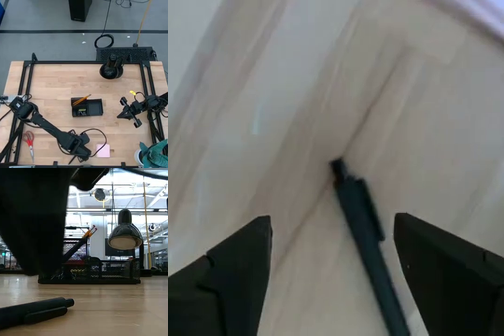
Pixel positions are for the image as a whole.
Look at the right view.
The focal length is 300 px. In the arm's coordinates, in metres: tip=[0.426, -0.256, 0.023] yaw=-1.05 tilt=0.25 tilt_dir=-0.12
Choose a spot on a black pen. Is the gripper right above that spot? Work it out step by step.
Black pen: pixel (364, 237)
Where the gripper would land: (318, 207)
Gap right in the picture ≈ 0.021 m
Gap up in the picture ≈ -0.014 m
Picture right, in the arm's axes = (cos(yaw), sin(yaw)) = (cos(-1.05), sin(-1.05)) = (0.498, -0.867)
Picture up, in the arm's axes = (-sin(yaw), cos(yaw)) = (0.867, 0.498)
Move = gap right * picture right + gap up * picture up = 0.021 * (0.498, -0.867) + (-0.014) * (0.867, 0.498) = (-0.002, -0.025) m
New position = tip + move = (0.426, -0.256) + (-0.002, -0.025) = (0.424, -0.281) m
Distance to move = sqrt((-0.002)^2 + (-0.025)^2) = 0.025 m
Lined up (within 0.02 m)? 0.025 >= 0.02, so no
